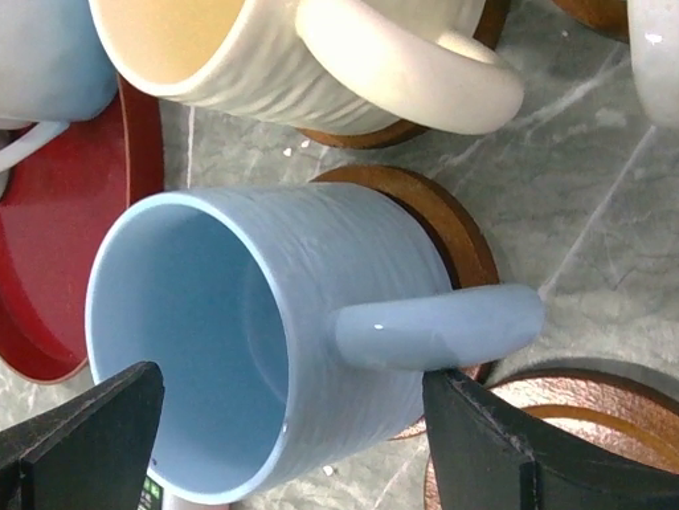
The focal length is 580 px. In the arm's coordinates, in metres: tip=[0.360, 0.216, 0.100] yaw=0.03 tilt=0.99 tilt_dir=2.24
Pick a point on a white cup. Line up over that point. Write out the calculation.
White cup: at (0, 53)
Spot straight below the gripper: (457, 329)
Gap right in the picture ≈ -0.196 m
Gap up in the picture ≈ 0.118 m
Picture right, in the arm's axes = (cos(yaw), sin(yaw)) = (cos(0.03), sin(0.03)) = (1.000, 0.030)
Picture up, in the arm's axes = (-sin(yaw), cos(yaw)) = (-0.030, 1.000)
Move = gap right * picture right + gap up * picture up = -0.196 * (1.000, 0.030) + 0.118 * (-0.030, 1.000) = (-0.200, 0.112) m
New position = tip + move = (0.360, 0.216) + (-0.200, 0.112) = (0.160, 0.328) m
Length of the move = sqrt((-0.200)^2 + 0.112^2) = 0.229 m
Lined up before moving (within 0.02 m)? 0.229 >= 0.02, so no
